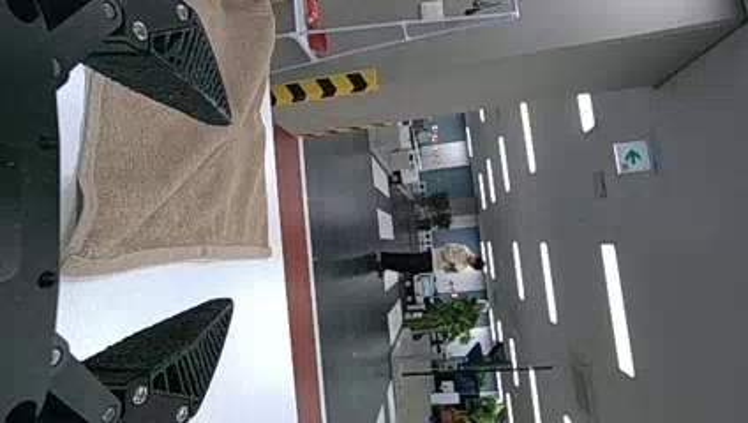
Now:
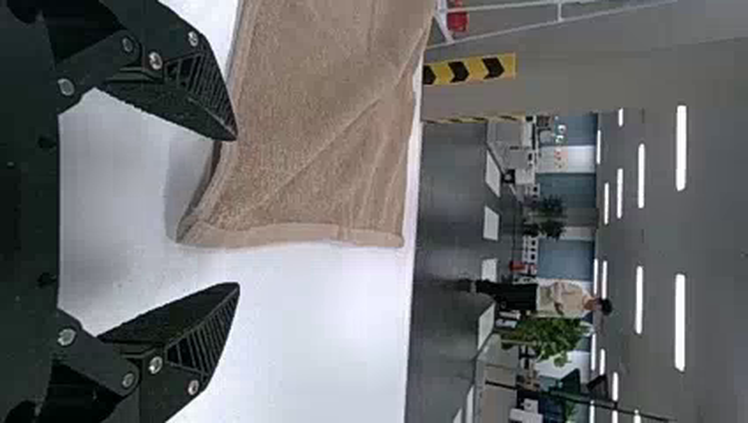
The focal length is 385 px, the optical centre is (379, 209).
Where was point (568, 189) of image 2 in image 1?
[450, 182]
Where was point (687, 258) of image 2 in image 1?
[546, 228]
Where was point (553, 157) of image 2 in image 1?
[431, 155]
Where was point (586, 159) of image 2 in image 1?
[460, 154]
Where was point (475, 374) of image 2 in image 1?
[391, 369]
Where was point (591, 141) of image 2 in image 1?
[462, 138]
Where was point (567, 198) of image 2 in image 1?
[450, 191]
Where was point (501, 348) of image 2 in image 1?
[413, 339]
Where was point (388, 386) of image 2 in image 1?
[275, 376]
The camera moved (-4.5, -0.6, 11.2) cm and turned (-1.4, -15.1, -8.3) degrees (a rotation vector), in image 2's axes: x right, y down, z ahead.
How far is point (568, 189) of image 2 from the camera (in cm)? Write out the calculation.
Match in image 1: (450, 182)
Lens distortion: small
With the camera's turn undone = (450, 182) rotated by (1.4, 15.1, 8.3) degrees = (567, 189)
Disparity in x = 567 - 568 = -1 px, too small to triangulate
Depth by eye ≈ 1256.3 cm
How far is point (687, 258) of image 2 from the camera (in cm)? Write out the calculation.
Match in image 1: (546, 228)
Lens distortion: small
With the camera's turn undone = (546, 228) rotated by (1.4, 15.1, 8.3) degrees = (680, 257)
Disparity in x = 680 - 687 = -7 px, too small to triangulate
Depth by eye ≈ 497.4 cm
